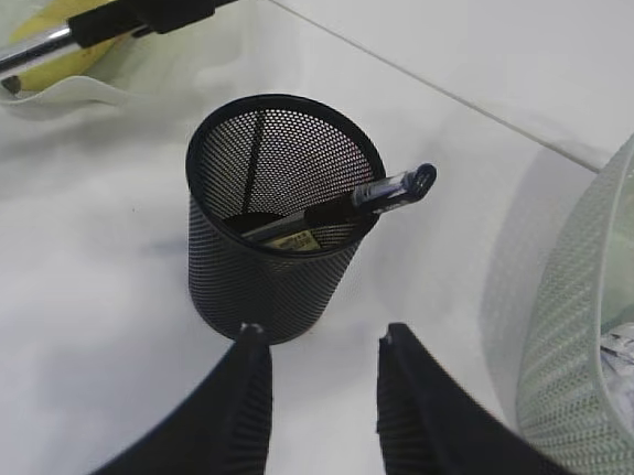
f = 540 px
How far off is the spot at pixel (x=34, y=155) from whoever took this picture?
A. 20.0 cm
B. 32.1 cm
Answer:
B
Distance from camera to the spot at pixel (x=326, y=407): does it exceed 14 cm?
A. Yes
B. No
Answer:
A
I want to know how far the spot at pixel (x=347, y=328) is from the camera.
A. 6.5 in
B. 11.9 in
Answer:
B
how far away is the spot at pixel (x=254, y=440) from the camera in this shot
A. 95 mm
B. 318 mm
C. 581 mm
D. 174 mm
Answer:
A
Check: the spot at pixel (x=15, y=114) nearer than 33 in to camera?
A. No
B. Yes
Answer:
B
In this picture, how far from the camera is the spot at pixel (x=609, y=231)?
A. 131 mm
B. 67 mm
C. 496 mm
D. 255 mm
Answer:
D
